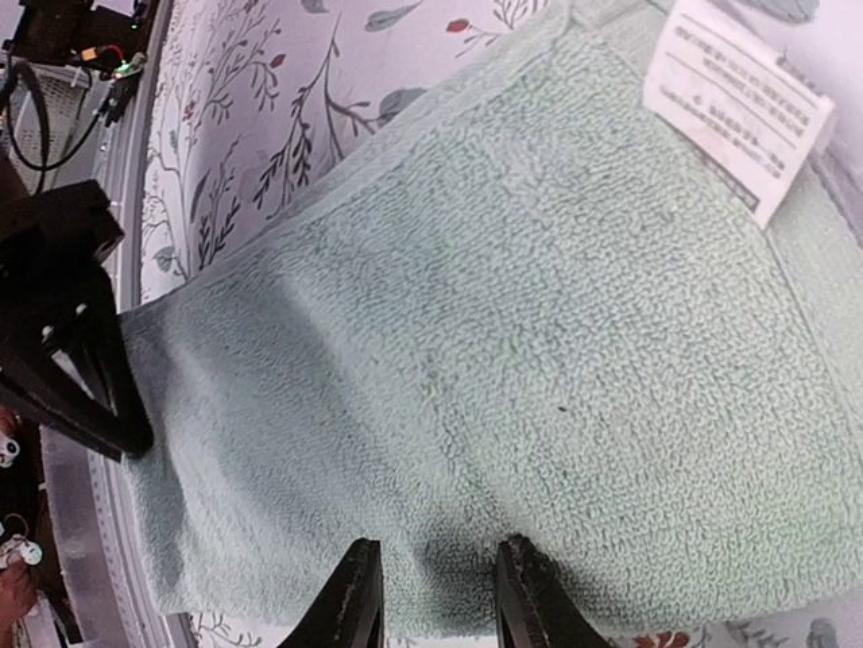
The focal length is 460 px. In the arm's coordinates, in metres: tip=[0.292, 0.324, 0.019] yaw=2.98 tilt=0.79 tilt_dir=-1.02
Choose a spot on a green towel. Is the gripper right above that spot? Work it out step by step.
Green towel: pixel (519, 323)
Spot straight below the gripper: (457, 546)
Error right in the picture: about 0.017 m
Error up in the picture: about 0.051 m
Picture right, in the arm's axes = (cos(yaw), sin(yaw)) = (cos(2.98), sin(2.98)) = (-0.987, 0.161)
Picture up, in the arm's axes = (-sin(yaw), cos(yaw)) = (-0.161, -0.987)
Move = error right * picture right + error up * picture up = 0.017 * (-0.987, 0.161) + 0.051 * (-0.161, -0.987) = (-0.025, -0.048) m
Target = tip + move = (0.292, 0.324) + (-0.025, -0.048) = (0.267, 0.276) m
Distance to move = sqrt((-0.025)^2 + (-0.048)^2) = 0.054 m
Lined up (within 0.02 m)? 0.054 >= 0.02, so no
